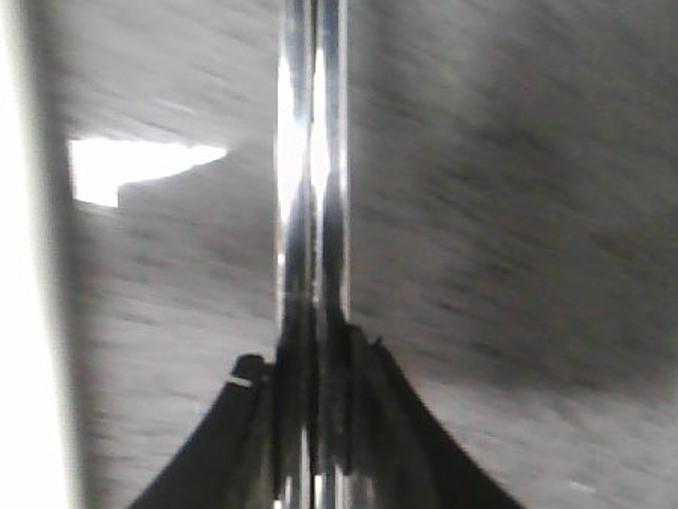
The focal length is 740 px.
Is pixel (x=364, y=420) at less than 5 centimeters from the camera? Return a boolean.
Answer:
False
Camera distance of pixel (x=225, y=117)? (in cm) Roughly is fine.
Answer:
14
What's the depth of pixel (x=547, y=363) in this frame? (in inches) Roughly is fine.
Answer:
6
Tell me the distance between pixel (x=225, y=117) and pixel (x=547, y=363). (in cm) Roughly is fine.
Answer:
8
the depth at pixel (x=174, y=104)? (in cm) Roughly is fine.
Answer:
14
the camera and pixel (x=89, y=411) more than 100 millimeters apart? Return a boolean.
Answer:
True
